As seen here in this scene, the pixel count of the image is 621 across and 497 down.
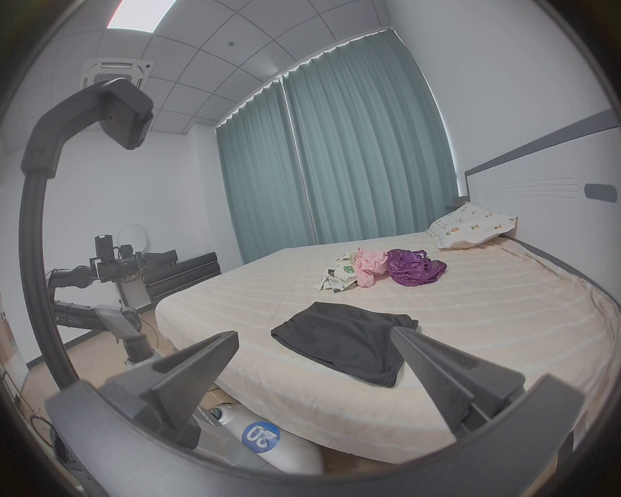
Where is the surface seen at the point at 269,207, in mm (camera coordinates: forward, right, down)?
(2439, -611, -616)

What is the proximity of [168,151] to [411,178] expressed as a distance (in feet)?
12.332

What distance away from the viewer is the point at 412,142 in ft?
4.554

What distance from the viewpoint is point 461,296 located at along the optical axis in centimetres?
37.1

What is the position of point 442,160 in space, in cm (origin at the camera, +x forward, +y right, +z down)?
(129.6, 134.6, -90.1)

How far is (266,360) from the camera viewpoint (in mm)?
342

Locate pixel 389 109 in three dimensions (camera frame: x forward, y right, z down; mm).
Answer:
(1365, 856, -1497)

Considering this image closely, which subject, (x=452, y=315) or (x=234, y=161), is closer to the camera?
(x=452, y=315)

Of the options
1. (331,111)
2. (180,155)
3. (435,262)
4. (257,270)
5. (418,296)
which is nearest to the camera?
(418,296)

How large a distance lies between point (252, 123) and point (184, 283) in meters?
2.670

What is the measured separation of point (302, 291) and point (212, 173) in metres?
2.950

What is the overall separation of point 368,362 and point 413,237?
1.167 metres

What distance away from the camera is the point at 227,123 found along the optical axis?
2414mm

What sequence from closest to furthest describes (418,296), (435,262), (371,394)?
(371,394) → (418,296) → (435,262)

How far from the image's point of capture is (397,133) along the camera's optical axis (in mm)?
1422

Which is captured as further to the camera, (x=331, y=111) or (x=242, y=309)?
(x=331, y=111)

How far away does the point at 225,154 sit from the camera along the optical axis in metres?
2.595

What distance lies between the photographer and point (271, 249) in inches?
104.00

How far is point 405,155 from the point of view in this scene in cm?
146.0

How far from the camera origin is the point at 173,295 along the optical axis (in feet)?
3.051

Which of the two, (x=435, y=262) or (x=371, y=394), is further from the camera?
(x=435, y=262)

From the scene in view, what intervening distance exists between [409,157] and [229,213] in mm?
2902

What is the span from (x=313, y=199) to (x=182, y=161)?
257.5 cm
